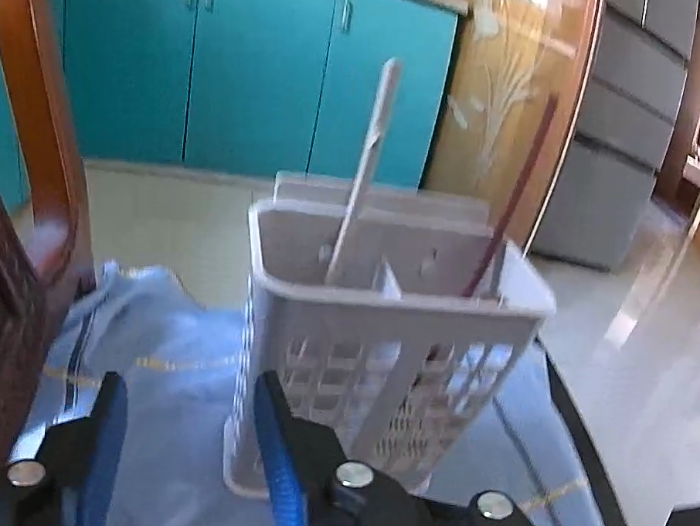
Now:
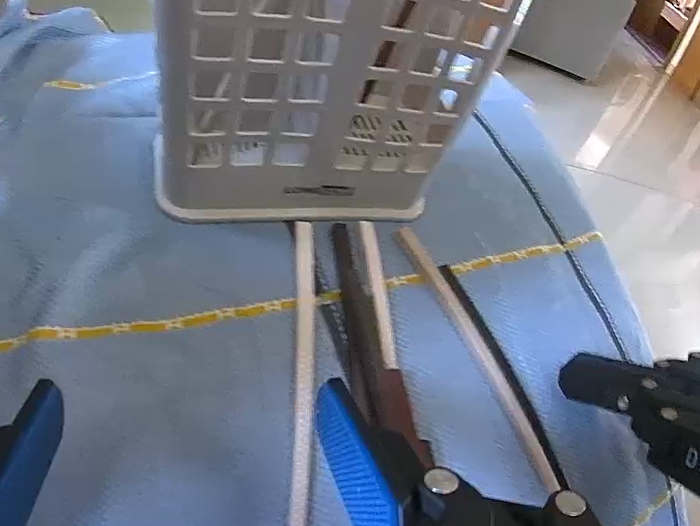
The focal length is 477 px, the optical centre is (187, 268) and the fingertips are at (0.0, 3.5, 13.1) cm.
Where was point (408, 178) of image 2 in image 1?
[417, 472]
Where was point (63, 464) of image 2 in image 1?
out of view
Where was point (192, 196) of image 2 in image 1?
[251, 480]
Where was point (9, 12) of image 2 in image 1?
[107, 282]
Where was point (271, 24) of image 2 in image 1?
[330, 391]
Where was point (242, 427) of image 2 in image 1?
out of view
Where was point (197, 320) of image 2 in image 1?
out of view
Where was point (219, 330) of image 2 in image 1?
out of view
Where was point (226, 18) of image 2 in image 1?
[299, 388]
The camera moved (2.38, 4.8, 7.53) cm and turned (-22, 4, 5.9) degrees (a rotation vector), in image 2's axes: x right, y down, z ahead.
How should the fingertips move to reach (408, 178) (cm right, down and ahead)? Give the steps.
Match in image 1: (417, 472)
Lens distortion: too large to triangulate
Depth by eye ≈ 20.0 cm
Right of the camera ≈ 10.2 cm
Down from the camera ≈ -4.1 cm
From the fingertips = (right, down, depth) − fingertips = (10.2, -4.1, 20.0) − (0.0, 3.5, 13.1) = (10.2, -7.6, 6.9) cm
Between the fingers? no
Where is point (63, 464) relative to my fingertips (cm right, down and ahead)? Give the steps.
Match in image 1: out of view, so can't triangulate
Depth by eye ≈ 14.8 cm
Right of the camera ≈ -4.2 cm
Down from the camera ≈ 6.6 cm
From the fingertips = (right, down, depth) − fingertips = (-4.2, 6.6, 14.8) − (0.0, 3.5, 13.1) = (-4.2, 3.1, 1.7) cm
Between the fingers? no
